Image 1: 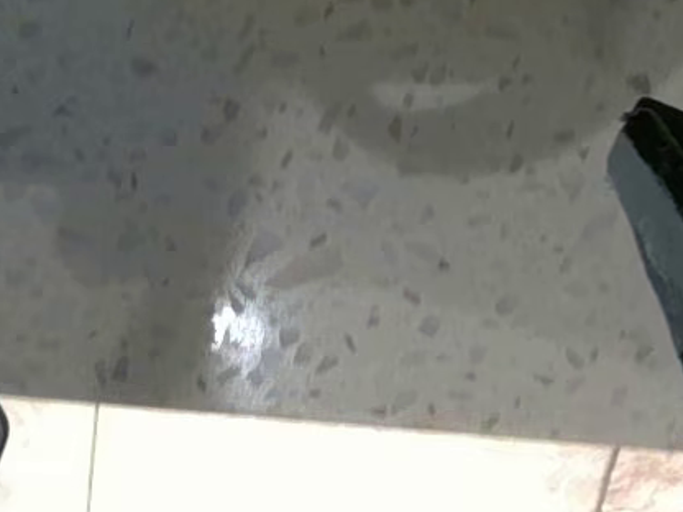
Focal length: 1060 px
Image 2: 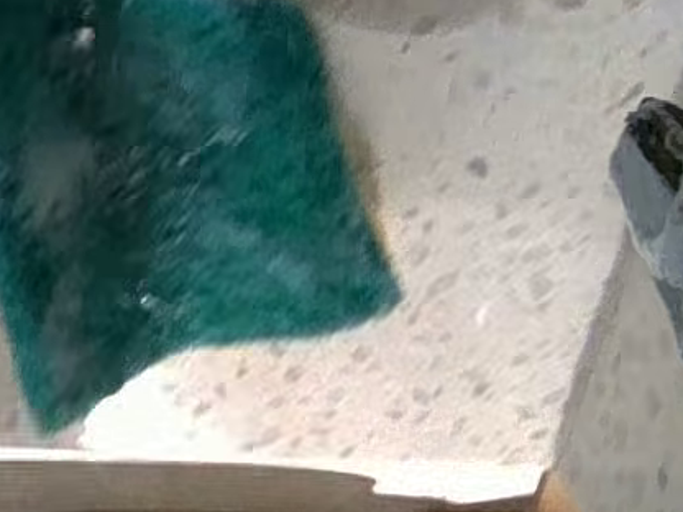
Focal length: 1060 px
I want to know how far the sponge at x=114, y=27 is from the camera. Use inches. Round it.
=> 5 inches, roughly.
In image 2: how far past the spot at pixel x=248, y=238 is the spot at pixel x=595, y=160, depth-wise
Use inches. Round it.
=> Approximately 1 inch.
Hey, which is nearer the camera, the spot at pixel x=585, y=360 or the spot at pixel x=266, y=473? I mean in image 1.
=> Should be the spot at pixel x=585, y=360.
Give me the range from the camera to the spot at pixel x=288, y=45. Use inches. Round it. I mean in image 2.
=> 5 inches or so.
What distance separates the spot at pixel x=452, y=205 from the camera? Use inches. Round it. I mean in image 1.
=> The depth is 6 inches.
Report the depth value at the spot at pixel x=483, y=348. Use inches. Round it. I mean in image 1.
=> It's roughly 7 inches from the lens.
